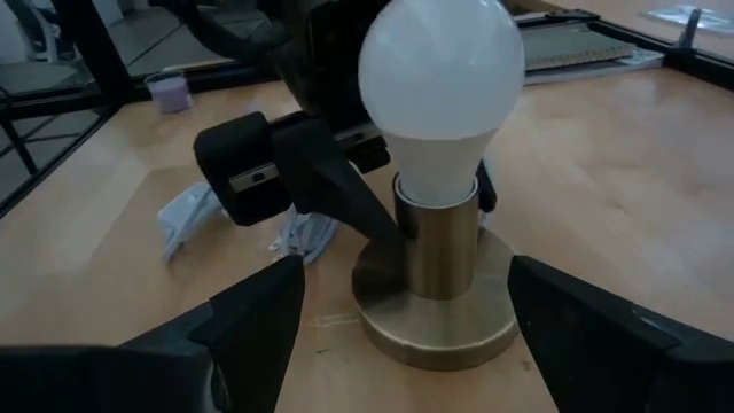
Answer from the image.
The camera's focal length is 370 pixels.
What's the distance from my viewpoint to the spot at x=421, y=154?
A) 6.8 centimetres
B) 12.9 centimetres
B)
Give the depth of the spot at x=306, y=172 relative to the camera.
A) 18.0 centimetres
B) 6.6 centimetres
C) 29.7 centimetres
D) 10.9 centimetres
A)
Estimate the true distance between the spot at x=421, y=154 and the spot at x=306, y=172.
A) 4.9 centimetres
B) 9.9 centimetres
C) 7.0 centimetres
C)
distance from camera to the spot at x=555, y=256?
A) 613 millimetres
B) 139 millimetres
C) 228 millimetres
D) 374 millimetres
C)
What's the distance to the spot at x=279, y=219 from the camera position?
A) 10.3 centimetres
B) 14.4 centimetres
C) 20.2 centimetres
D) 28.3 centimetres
D)
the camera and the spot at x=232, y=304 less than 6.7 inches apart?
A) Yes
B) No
A)
